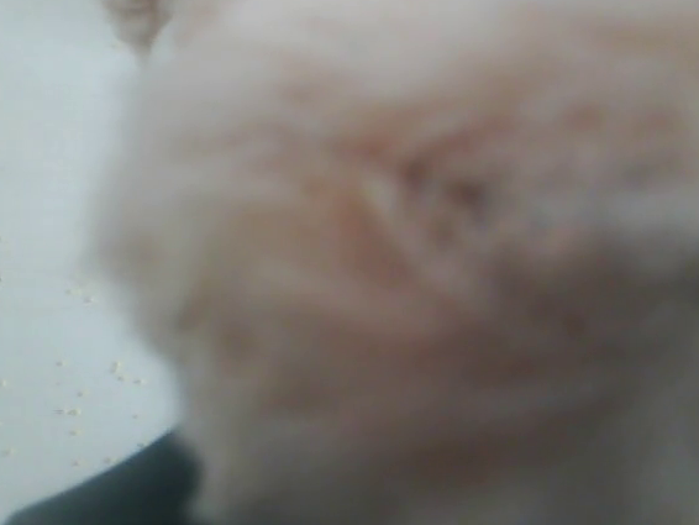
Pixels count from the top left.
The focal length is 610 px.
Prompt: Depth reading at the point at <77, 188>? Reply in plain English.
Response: 22.3 cm, roughly.

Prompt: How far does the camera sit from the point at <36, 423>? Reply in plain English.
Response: I'd estimate 20.7 cm.

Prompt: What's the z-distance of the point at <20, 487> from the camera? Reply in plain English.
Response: About 20.2 cm from the camera.

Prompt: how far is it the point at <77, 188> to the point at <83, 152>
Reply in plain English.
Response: Best guess: 1.4 cm.

